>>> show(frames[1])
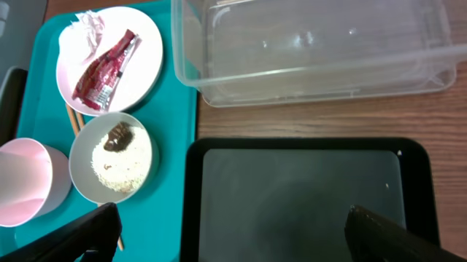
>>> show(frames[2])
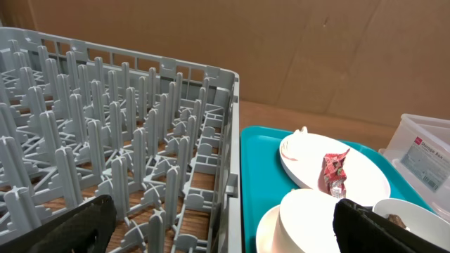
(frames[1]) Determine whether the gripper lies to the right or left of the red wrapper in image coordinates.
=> right
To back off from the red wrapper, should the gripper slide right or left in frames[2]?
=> left
